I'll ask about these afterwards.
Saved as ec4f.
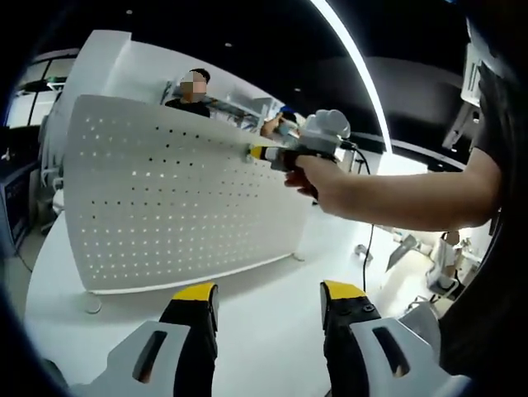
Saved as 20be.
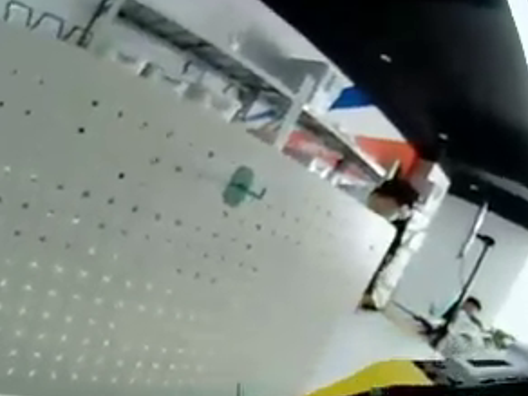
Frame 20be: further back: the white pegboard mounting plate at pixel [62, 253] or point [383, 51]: point [383, 51]
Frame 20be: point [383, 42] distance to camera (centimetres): 303
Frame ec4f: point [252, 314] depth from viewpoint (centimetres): 34
